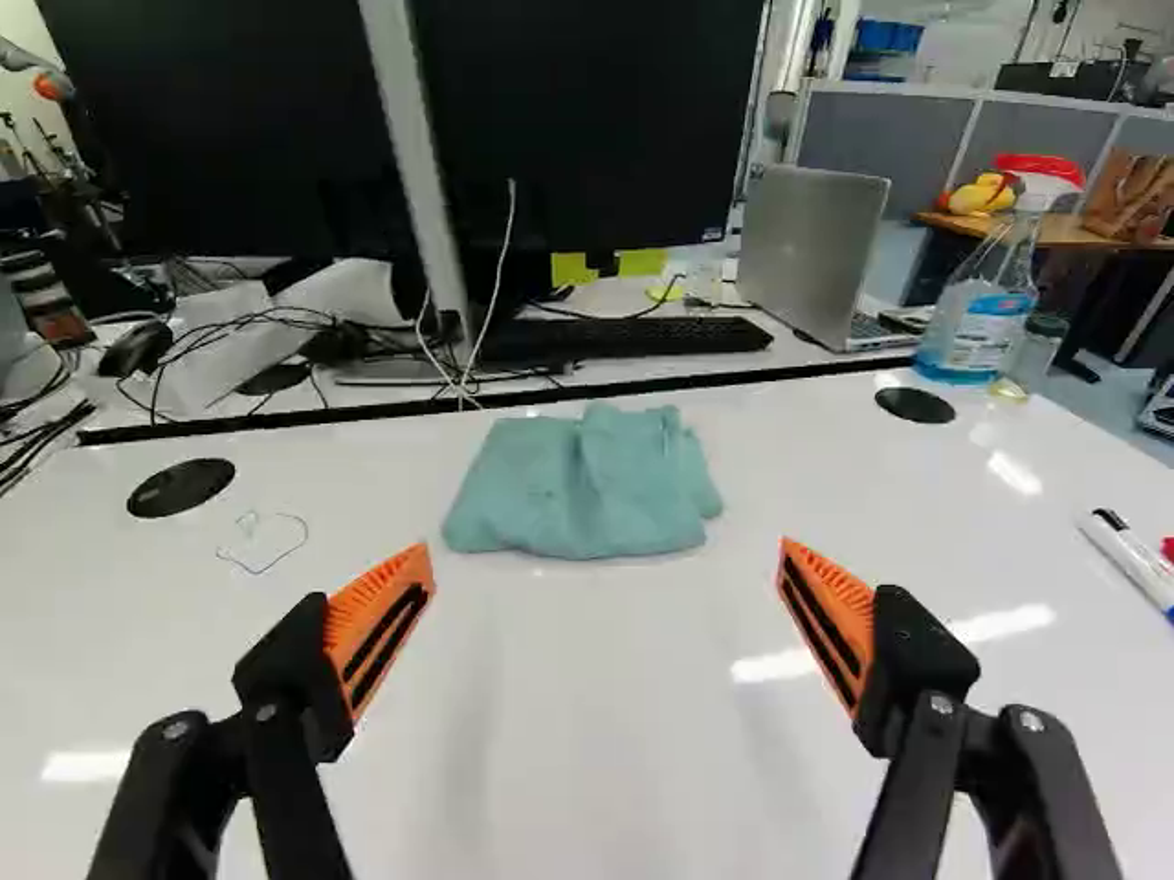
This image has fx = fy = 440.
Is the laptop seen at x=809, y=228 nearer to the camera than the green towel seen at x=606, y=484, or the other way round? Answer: The green towel
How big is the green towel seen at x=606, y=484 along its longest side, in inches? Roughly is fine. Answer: 9 inches
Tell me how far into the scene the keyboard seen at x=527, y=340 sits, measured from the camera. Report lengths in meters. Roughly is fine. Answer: 0.63 meters
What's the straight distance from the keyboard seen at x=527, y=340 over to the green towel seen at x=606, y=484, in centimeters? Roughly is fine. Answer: 32 centimeters
